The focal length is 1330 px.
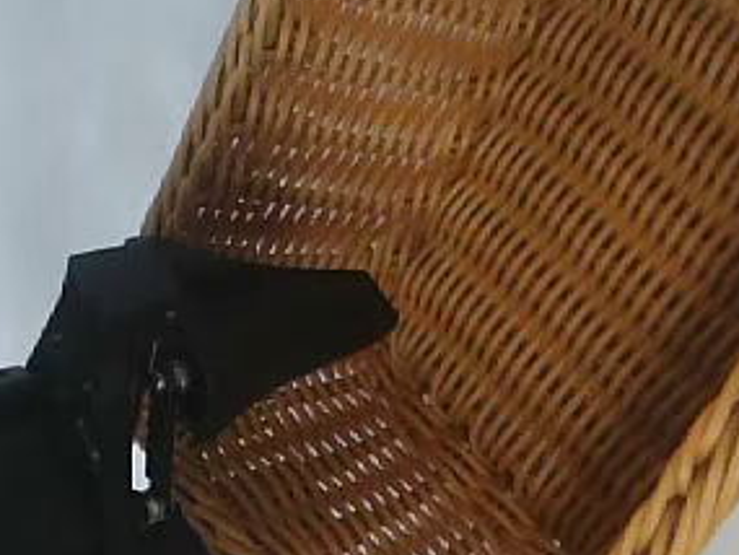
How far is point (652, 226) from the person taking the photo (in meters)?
0.35

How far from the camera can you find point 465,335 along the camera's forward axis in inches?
15.59

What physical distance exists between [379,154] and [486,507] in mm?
108

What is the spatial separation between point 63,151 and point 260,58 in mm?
244

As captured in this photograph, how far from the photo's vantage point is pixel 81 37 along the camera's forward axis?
21.74 inches

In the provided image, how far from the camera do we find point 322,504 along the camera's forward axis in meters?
0.36

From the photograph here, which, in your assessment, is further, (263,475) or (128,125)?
(128,125)

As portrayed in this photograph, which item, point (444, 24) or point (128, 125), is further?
point (128, 125)

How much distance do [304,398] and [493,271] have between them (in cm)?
6.9

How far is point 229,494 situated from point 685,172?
15.0 centimetres

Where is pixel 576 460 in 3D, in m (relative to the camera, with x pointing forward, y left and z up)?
(0.365, -0.059, -0.052)

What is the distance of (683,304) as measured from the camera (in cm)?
33.9

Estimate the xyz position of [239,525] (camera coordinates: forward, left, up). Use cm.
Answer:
(34.6, 3.4, -6.6)

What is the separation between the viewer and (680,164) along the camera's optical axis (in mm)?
340

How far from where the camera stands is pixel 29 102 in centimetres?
58.5

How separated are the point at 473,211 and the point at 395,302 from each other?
0.139ft

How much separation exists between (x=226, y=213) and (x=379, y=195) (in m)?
0.05

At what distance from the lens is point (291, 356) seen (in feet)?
1.13

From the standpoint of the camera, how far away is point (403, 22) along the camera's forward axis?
14.29 inches

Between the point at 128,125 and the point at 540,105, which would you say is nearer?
the point at 540,105

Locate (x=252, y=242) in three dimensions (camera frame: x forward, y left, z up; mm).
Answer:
(380, 33, 10)
